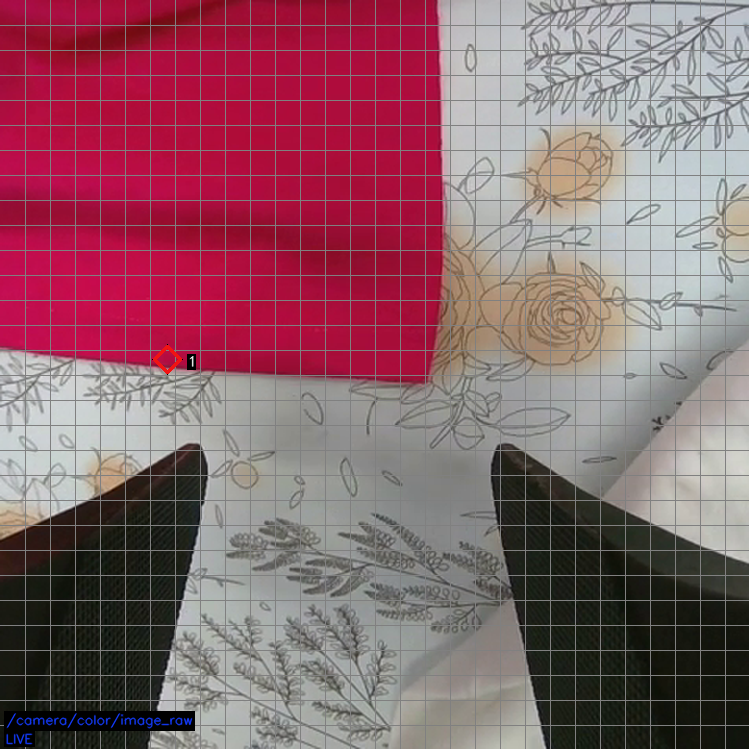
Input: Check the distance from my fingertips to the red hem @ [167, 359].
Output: Approximately 7.7 cm.
